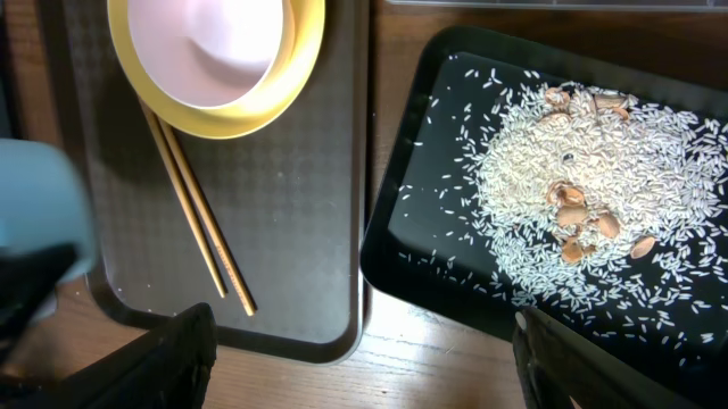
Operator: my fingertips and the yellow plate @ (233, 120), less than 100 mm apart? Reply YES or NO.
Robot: NO
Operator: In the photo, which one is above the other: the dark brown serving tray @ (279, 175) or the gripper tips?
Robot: In the photo, the dark brown serving tray @ (279, 175) is above the gripper tips.
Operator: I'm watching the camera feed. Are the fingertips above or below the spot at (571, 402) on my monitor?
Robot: In the picture, the fingertips are above the spot at (571, 402).
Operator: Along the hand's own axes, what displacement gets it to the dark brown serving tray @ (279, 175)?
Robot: Shift 70 mm left, 38 mm down and 221 mm forward.
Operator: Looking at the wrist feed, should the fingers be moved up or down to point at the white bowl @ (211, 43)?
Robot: Move the hand up.
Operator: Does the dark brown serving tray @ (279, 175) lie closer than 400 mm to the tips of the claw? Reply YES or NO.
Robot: YES
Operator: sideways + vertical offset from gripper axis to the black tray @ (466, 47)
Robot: In the gripper frame, pointing the fingers straight at the black tray @ (466, 47) calls for a shift of 71 mm right and 64 mm up.
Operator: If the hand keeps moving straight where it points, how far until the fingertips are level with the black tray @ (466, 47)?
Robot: Around 199 mm forward.
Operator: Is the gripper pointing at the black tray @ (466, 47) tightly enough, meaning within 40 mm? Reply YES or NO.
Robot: NO
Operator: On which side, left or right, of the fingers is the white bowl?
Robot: The white bowl? left.
